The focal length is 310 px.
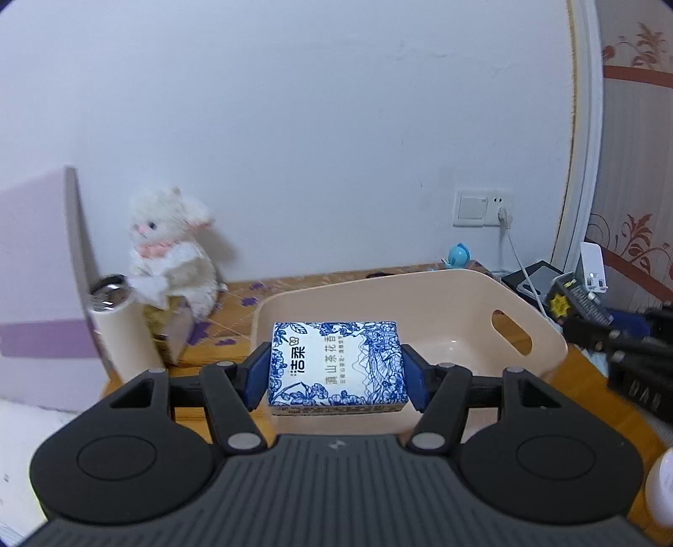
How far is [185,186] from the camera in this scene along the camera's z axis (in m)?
0.501

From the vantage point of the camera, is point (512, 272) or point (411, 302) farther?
point (512, 272)

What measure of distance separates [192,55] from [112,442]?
0.573 metres

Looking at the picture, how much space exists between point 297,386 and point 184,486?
79mm

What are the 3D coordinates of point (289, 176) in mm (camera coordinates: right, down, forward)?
(-89, -175, 539)

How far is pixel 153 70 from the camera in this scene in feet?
1.268

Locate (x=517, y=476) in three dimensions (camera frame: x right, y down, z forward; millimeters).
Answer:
(34, 38, 43)

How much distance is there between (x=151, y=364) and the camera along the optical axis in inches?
13.00

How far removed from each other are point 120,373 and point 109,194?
0.353 m

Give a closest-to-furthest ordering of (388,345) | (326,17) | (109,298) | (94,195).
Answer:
(388,345), (109,298), (326,17), (94,195)

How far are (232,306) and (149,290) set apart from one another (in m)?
0.170

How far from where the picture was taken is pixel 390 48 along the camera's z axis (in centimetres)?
46.1

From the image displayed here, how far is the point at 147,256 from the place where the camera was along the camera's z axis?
1.404 ft

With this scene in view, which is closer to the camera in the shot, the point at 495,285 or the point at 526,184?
the point at 495,285

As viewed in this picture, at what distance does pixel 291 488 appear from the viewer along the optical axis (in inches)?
1.81

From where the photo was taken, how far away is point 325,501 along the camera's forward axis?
0.141 feet

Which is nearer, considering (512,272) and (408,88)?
(408,88)

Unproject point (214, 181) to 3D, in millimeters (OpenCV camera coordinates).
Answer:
(-221, -165, 511)

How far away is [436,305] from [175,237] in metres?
0.400

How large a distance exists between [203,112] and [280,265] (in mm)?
328

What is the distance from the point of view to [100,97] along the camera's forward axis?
37.5 cm

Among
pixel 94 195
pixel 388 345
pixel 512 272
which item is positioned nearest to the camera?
pixel 388 345

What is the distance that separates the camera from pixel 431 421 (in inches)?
2.66
